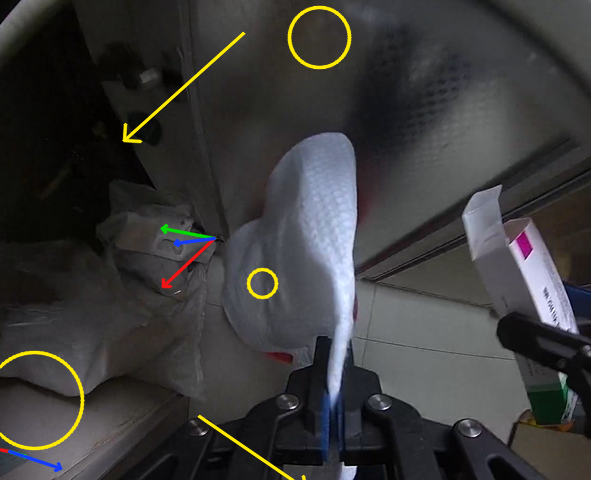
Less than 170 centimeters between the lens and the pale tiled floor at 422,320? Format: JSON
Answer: {"estimate": true}
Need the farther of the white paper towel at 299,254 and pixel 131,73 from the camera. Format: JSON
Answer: {"estimate": "pixel 131,73"}
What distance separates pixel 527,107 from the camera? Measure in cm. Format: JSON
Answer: {"estimate_cm": 13.8}
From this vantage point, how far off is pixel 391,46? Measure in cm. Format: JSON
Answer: {"estimate_cm": 14.3}
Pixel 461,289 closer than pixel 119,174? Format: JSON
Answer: {"estimate": false}
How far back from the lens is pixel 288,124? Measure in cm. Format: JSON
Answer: {"estimate_cm": 24.8}
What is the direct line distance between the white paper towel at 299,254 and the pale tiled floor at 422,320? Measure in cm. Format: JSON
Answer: {"estimate_cm": 76.9}
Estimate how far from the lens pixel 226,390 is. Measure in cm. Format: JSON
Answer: {"estimate_cm": 62.5}
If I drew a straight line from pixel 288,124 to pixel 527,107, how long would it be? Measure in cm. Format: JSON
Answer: {"estimate_cm": 19.8}
